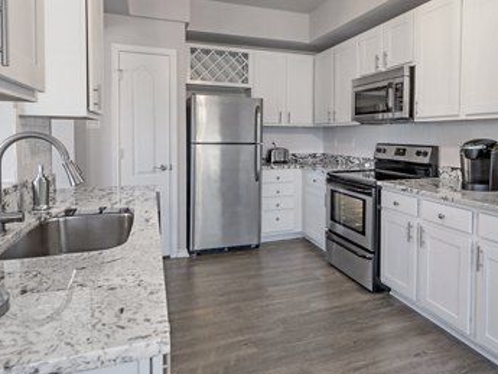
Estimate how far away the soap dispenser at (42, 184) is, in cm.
175.5
